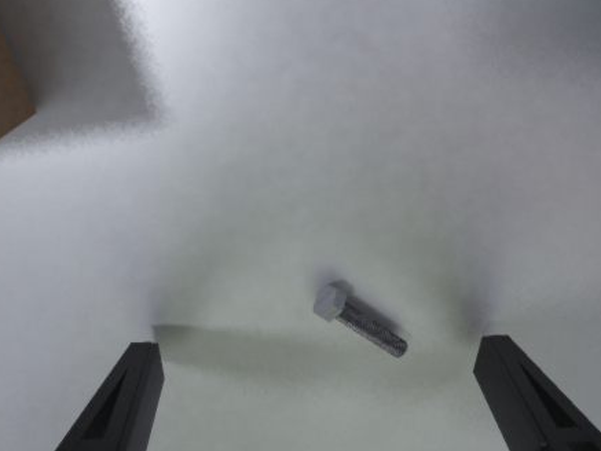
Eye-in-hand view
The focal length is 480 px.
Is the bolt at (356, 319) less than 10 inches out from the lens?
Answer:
Yes.
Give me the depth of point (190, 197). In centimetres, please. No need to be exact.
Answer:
The camera is 10 centimetres from point (190, 197).
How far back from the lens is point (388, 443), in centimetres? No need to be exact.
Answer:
15 centimetres, roughly.
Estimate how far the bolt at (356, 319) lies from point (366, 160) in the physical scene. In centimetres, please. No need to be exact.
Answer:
roughly 4 centimetres
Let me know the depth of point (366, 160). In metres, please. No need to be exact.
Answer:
Depth: 0.10 metres.
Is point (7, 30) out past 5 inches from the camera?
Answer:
No.
